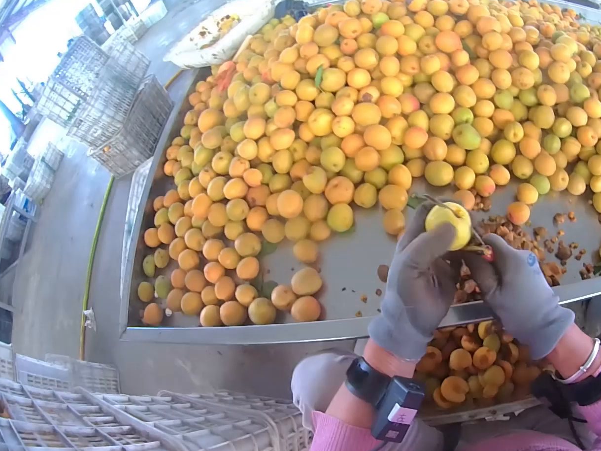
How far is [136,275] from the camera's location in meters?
0.576

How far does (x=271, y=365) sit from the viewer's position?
0.887 meters

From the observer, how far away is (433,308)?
257 millimetres

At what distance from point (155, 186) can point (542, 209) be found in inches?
32.96

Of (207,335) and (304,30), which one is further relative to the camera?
(304,30)

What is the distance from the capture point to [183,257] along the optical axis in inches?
21.41

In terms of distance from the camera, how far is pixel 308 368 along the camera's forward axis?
0.355 m

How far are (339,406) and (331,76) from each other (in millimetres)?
497

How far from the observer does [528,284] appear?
223 mm

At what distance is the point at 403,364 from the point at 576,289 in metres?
0.289

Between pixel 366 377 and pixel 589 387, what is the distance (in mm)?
255

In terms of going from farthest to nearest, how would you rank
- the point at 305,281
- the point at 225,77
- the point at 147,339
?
the point at 225,77, the point at 147,339, the point at 305,281

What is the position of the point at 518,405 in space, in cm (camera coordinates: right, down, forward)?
(38.4, 34.2, 38.0)

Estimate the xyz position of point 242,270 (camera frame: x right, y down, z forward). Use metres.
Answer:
(-0.097, 0.072, 0.489)

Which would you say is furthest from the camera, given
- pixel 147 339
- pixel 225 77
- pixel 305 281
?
pixel 225 77

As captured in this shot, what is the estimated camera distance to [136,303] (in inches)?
21.91

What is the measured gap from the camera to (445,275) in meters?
0.272

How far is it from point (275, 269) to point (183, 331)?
0.194 metres

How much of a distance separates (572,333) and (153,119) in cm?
194.0

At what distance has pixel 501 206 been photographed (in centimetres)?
42.8

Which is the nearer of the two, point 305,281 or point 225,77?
point 305,281

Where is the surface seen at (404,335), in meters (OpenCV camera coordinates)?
(0.095, 0.105, 0.261)

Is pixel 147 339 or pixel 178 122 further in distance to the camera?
pixel 178 122
